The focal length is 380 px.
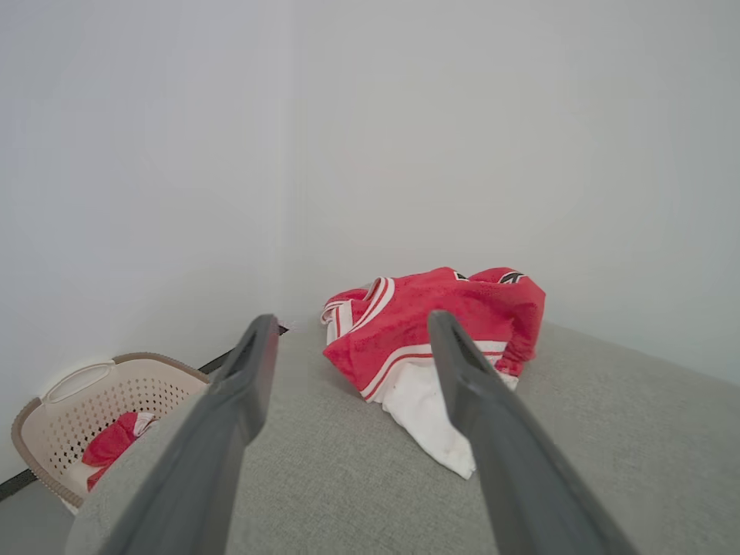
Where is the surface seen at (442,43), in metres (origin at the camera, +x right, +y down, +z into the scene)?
(0.114, -0.369, 0.588)

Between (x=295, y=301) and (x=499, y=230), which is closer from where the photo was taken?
(x=499, y=230)

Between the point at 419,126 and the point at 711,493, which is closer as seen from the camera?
the point at 711,493

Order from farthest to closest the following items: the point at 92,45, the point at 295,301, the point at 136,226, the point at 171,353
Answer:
the point at 295,301 → the point at 171,353 → the point at 136,226 → the point at 92,45

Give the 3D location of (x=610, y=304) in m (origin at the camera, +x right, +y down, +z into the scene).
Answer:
(0.381, 0.044, 0.610)

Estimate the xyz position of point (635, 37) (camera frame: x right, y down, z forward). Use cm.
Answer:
(35.1, -31.7, 48.9)

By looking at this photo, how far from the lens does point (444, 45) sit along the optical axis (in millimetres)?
587

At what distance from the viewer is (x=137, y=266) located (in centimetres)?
61.8

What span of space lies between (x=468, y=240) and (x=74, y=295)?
0.637m

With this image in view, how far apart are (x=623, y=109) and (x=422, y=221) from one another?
1.107ft

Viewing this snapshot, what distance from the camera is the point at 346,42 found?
65.1 cm

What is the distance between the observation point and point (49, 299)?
1.702ft

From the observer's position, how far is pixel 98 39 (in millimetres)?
461

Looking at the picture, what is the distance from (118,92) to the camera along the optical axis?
1.650ft

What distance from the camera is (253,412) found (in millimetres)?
78

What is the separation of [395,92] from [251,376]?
663 mm

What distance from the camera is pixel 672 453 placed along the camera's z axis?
0.305 m

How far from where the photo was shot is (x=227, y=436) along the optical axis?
68mm

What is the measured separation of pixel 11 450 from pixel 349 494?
1.999ft

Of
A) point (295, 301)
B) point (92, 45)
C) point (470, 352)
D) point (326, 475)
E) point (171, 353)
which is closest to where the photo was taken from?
point (470, 352)

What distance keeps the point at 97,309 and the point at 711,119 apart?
92.2 cm

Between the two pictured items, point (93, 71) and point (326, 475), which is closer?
point (326, 475)

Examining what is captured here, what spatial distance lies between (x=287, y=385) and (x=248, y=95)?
0.581 meters
